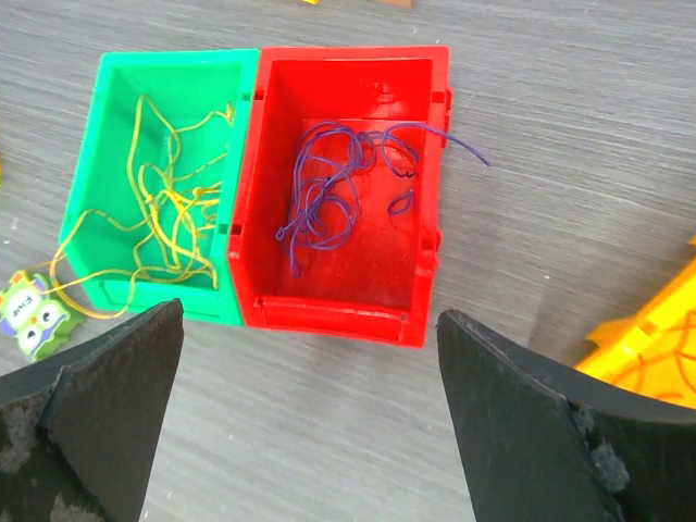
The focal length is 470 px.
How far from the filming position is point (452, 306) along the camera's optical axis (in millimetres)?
331

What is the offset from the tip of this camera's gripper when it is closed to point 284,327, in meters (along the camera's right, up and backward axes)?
(-0.029, -0.027, -0.160)

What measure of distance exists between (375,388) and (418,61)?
0.702 ft

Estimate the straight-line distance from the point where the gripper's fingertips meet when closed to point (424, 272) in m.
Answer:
0.126

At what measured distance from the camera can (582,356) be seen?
1.024ft

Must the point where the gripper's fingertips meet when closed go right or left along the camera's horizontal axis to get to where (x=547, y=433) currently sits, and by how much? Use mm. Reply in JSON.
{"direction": "right", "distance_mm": 47}

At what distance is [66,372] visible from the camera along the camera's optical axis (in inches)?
3.32

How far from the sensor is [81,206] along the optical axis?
0.994ft

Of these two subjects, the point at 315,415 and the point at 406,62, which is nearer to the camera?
the point at 406,62

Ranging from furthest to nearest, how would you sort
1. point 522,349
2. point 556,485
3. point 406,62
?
1. point 406,62
2. point 522,349
3. point 556,485

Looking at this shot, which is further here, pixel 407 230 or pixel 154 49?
pixel 154 49

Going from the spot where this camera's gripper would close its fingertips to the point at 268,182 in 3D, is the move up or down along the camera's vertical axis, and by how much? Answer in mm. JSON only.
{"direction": "up", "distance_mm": 69}

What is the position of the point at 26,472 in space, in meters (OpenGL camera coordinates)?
(-0.049, -0.032, -0.067)

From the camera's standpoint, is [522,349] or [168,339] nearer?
[522,349]

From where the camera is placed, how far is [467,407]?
0.401ft

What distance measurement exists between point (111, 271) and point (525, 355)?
0.307 metres

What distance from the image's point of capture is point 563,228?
1.083 feet

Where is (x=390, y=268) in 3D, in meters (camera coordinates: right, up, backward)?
(0.030, -0.005, -0.340)

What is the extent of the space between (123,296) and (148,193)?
8.1cm

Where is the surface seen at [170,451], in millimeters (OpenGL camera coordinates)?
(-132, -142, -339)

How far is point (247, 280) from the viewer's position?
0.290 metres

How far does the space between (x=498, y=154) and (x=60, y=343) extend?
1.221ft

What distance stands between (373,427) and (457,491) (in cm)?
6.5

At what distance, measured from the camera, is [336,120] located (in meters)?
0.358

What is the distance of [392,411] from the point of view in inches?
12.70

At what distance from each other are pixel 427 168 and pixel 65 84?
36.5cm

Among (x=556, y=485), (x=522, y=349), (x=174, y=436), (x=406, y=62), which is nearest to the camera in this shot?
(x=556, y=485)
